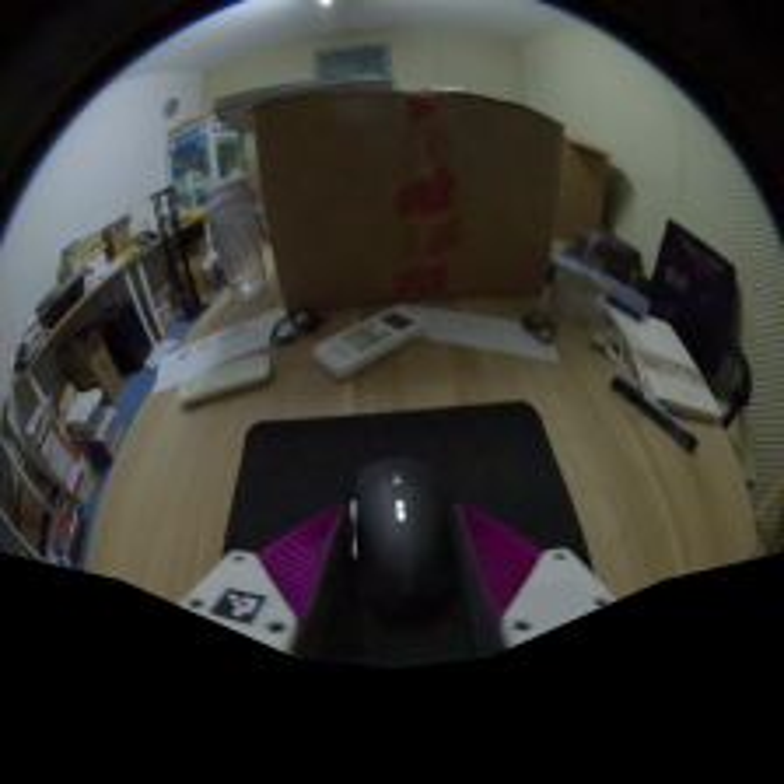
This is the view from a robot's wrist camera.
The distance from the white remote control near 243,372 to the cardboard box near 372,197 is 25 cm.
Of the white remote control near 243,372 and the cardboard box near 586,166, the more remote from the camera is the cardboard box.
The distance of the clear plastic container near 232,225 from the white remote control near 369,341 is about 31 cm.
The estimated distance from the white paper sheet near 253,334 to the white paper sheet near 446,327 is 26 cm.
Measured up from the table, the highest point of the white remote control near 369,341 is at 2 cm.
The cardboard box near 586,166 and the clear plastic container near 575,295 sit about 197 cm from each other.
